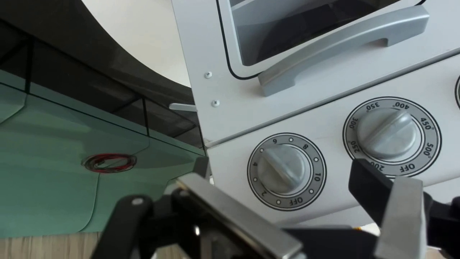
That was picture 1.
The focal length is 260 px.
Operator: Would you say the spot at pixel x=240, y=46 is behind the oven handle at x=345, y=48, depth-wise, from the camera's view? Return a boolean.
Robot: true
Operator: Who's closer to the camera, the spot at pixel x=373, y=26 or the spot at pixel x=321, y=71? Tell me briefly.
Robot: Going with the spot at pixel x=373, y=26.
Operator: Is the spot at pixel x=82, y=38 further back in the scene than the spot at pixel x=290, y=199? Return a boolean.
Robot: true
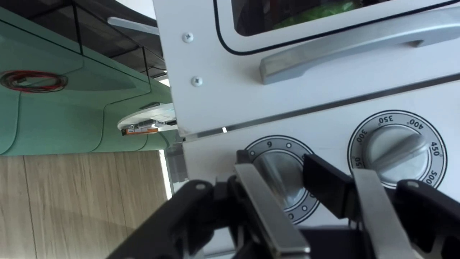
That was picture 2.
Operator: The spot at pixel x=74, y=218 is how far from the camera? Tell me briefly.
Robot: It's 2.093 m away.
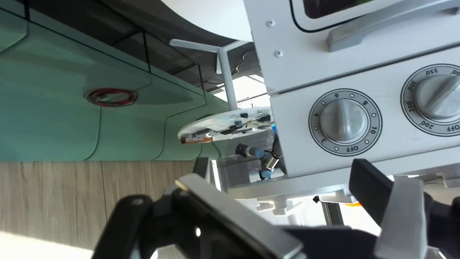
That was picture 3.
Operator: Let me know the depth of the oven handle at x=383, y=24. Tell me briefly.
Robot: Roughly 0.225 m.
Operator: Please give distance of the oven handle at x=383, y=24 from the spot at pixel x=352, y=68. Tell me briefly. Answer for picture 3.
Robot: Roughly 0.044 m.
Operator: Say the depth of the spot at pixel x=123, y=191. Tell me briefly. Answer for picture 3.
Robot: The camera is 2.264 m from the spot at pixel x=123, y=191.
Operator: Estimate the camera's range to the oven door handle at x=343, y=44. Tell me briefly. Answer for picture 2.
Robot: Looks like 0.156 m.
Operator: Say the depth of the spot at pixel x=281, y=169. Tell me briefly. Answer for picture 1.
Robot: It's 0.188 m away.
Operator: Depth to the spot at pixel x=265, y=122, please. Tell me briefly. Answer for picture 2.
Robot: 0.185 m.
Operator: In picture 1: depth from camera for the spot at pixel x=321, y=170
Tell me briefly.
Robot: 0.191 m, roughly.
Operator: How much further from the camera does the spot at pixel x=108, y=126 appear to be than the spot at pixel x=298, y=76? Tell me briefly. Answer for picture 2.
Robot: By about 2.191 m.
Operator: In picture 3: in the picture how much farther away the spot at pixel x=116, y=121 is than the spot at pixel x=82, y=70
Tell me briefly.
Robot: About 0.618 m.
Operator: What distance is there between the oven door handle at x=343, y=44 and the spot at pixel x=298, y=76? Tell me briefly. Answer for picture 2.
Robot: 0.035 m
